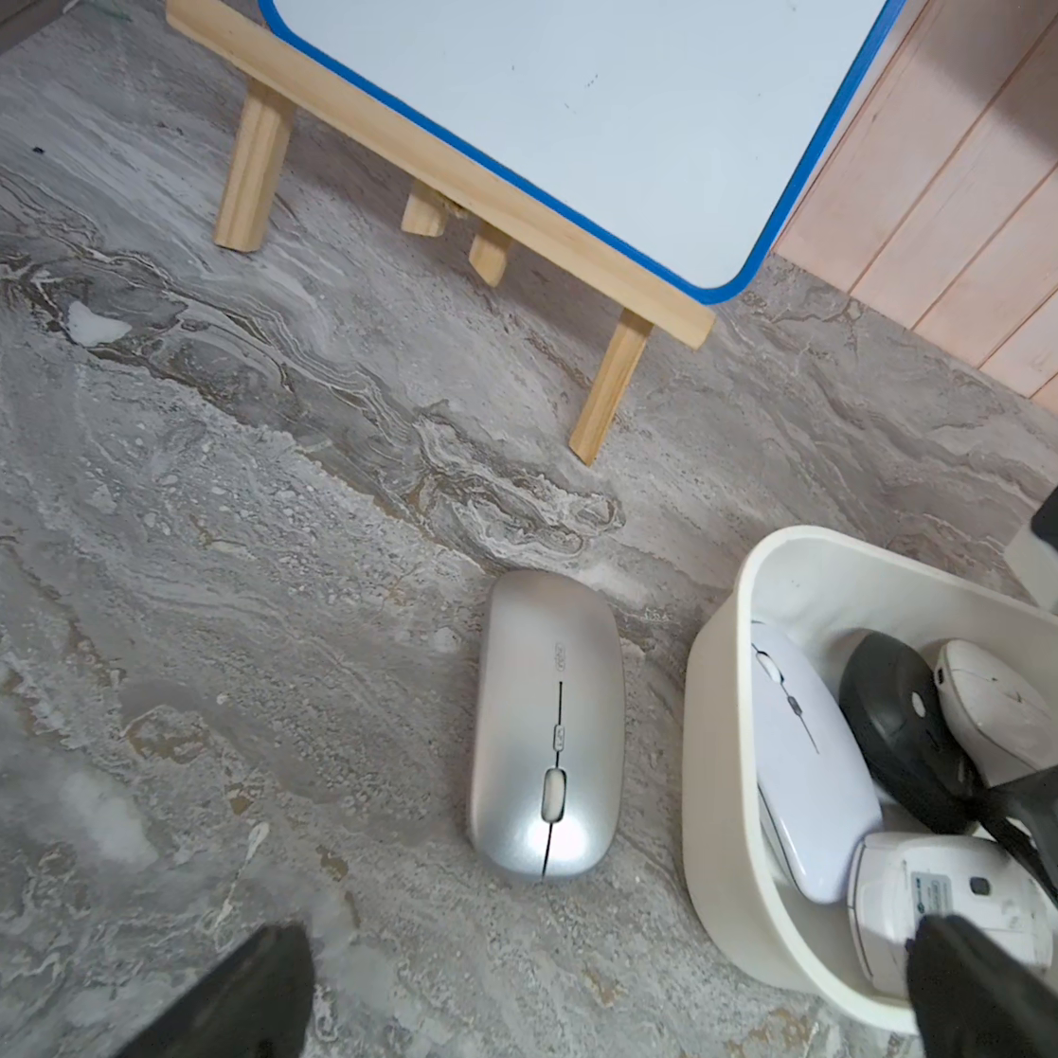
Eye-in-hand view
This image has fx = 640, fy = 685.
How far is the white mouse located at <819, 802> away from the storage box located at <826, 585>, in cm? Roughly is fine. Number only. 9
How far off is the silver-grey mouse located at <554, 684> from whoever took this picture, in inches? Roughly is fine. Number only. 9
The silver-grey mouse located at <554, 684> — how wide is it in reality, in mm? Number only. 53
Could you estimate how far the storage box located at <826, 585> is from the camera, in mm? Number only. 281
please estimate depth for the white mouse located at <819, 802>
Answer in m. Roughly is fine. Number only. 0.25
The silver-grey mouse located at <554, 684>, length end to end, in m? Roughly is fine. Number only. 0.10
